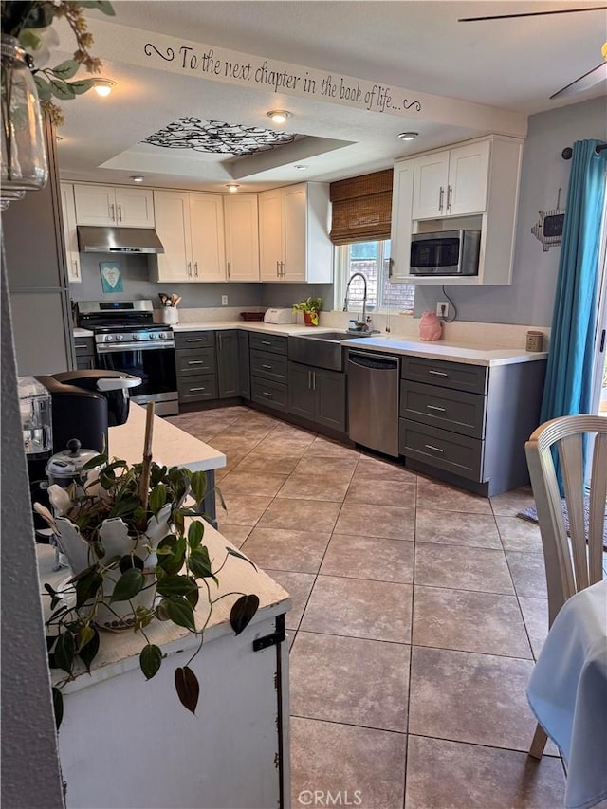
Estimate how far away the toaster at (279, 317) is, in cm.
610.2
